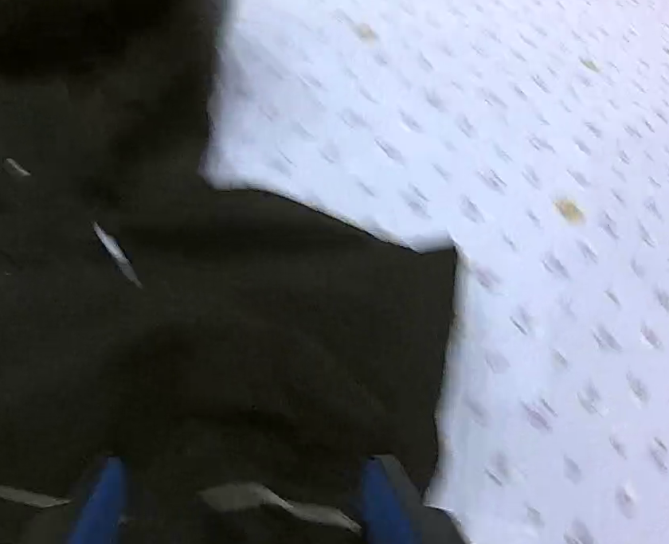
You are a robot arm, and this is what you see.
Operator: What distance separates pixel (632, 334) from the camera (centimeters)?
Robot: In this image, the depth of pixel (632, 334) is roughly 26.9 centimeters.
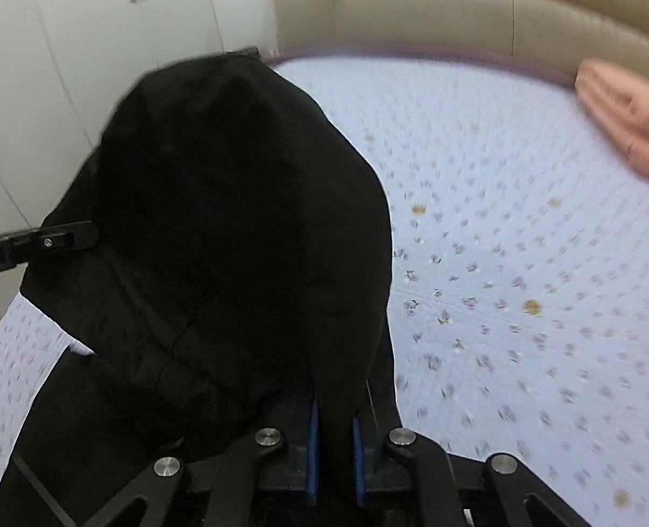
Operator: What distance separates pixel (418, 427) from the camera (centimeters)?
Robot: In this image, the depth of pixel (418, 427) is roughly 23.1 centimeters.
